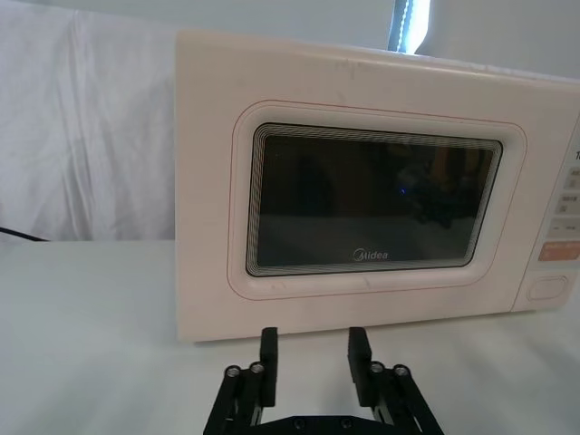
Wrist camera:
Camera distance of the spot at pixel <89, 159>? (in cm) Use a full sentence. The range from the camera to the spot at pixel <89, 159> is 52.6 centimetres.
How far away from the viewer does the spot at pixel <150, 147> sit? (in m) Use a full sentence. The depth of the spot at pixel <150, 147> is 0.542 metres.
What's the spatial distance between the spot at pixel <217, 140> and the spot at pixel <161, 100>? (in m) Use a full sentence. The estimated distance from the spot at pixel <161, 100> to the spot at pixel <217, 140> is 0.336 metres.
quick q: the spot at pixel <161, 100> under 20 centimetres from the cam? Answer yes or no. no
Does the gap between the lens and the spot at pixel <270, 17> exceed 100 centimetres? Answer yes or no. no
